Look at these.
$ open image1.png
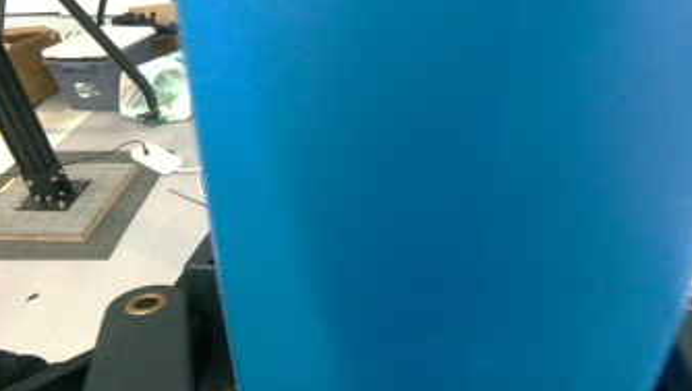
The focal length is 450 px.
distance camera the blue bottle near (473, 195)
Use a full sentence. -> Along the camera's viewing axis, the blue bottle near (473, 195) is 4.8 centimetres out.
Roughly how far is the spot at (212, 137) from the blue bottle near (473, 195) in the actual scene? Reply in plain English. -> Straight-line distance, the spot at (212, 137) to the blue bottle near (473, 195): 2.8 centimetres.
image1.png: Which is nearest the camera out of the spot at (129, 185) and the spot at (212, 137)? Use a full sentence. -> Weighing the spot at (129, 185) against the spot at (212, 137) for camera distance, the nearer is the spot at (212, 137).
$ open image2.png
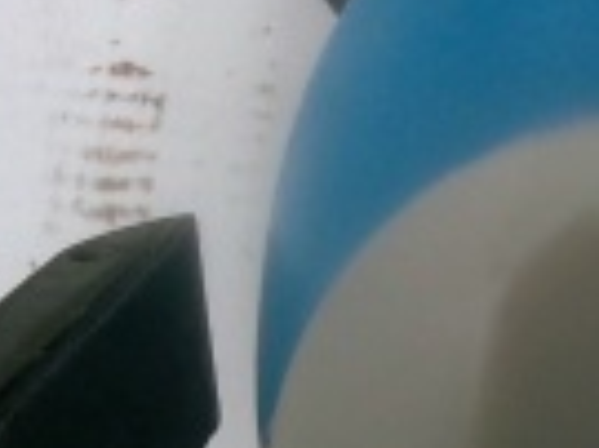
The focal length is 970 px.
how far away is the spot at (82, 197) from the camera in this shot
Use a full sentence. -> The photo places the spot at (82, 197) at a depth of 40.9 centimetres.
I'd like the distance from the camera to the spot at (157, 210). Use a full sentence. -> The spot at (157, 210) has a depth from the camera of 40.2 centimetres.
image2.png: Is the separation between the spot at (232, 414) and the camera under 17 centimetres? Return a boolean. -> false
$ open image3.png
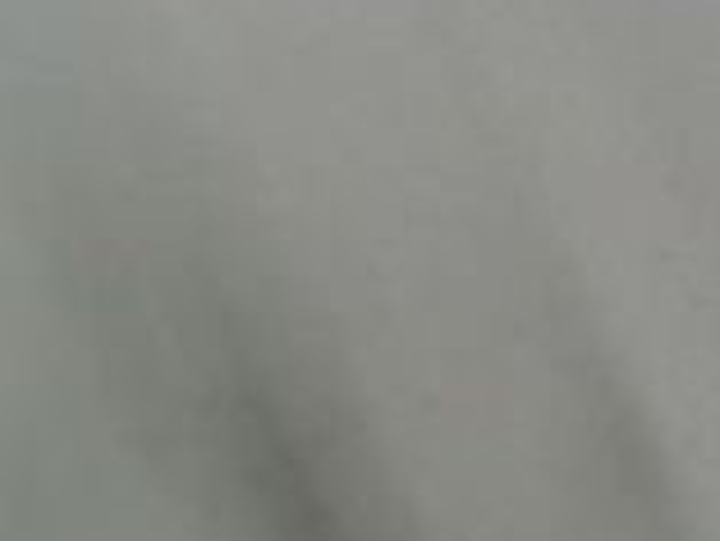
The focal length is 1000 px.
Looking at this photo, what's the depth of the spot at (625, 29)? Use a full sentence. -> The z-distance from the camera to the spot at (625, 29) is 15.1 centimetres.
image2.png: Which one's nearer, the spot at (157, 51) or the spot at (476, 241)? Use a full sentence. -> Checking the spot at (157, 51) against the spot at (476, 241), the one with less depth is the spot at (476, 241).
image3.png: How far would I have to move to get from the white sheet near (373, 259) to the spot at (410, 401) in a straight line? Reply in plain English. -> Straight-line distance, the white sheet near (373, 259) to the spot at (410, 401): 2.2 centimetres.
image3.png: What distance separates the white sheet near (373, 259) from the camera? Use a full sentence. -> The range from the camera to the white sheet near (373, 259) is 15.1 centimetres.
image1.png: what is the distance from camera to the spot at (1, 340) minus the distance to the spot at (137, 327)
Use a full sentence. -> Along the viewing axis, the spot at (1, 340) lies beyond the spot at (137, 327) by 109.9 centimetres.
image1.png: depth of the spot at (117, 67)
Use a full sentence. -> Relative to the camera, the spot at (117, 67) sits at a depth of 217.3 centimetres.
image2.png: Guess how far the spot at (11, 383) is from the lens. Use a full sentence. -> Along the camera's viewing axis, the spot at (11, 383) is 7.4 centimetres out.
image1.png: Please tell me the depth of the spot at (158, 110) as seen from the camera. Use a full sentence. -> Seen from the camera, the spot at (158, 110) lies at a depth of 215.6 centimetres.
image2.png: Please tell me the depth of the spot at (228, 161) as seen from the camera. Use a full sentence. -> Seen from the camera, the spot at (228, 161) lies at a depth of 39.3 centimetres.
